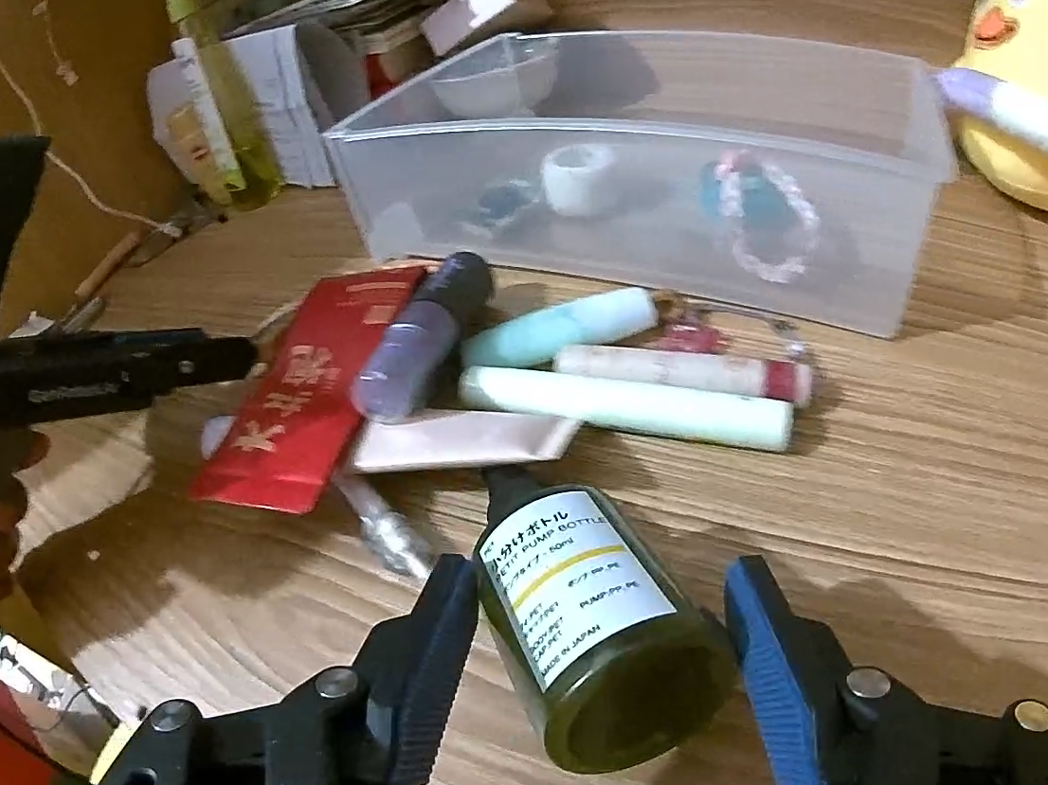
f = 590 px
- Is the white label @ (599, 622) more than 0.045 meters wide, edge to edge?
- nope
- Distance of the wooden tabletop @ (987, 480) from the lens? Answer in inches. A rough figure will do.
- That's 6 inches.
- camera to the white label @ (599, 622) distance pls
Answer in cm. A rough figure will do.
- Around 9 centimeters.
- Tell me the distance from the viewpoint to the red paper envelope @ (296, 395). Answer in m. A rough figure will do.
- I'd say 0.19 meters.
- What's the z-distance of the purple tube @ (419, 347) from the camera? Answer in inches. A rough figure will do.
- The depth is 7 inches.
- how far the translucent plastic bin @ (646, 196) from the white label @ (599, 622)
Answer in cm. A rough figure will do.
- roughly 16 centimeters
